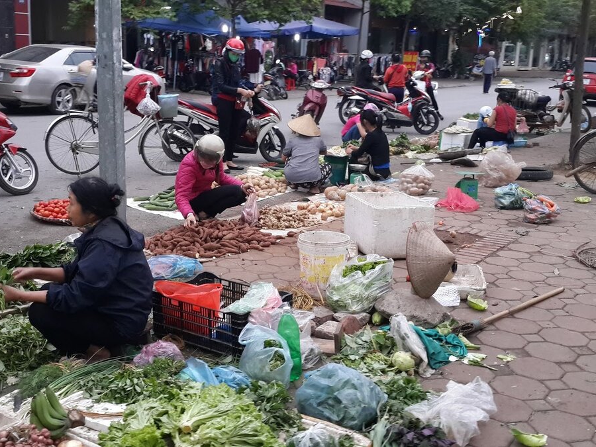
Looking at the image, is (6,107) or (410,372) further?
(6,107)

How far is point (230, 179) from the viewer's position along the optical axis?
701 cm

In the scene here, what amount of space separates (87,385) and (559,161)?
1061cm

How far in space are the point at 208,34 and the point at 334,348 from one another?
65.7 ft

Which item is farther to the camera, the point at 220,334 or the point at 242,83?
the point at 242,83

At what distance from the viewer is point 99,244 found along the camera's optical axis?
3899 mm

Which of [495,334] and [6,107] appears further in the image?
[6,107]

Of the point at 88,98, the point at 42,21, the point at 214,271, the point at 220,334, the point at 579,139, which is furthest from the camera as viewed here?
the point at 42,21

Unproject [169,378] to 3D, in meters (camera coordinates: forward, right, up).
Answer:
(3.69, -0.67, -0.80)

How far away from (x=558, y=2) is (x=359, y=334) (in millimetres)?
46269

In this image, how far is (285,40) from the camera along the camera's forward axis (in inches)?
1239

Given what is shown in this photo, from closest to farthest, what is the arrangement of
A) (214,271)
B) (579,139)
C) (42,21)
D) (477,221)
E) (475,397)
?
(475,397)
(214,271)
(477,221)
(579,139)
(42,21)

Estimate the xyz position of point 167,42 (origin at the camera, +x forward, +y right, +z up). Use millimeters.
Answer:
(23729, -4326, 6009)

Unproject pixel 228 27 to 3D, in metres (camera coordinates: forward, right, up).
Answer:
(23.29, -2.25, 6.38)

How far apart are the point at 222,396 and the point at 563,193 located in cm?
765

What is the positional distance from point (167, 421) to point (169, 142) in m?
7.38

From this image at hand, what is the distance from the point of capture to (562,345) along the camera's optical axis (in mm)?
4736

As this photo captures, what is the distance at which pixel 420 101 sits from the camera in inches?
609

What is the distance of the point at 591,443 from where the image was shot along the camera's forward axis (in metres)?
3.54

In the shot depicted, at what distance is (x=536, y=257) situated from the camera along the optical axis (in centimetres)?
669

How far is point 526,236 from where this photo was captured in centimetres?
741

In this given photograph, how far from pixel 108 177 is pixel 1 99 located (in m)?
11.6

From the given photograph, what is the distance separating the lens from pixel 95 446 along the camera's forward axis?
3.14 m
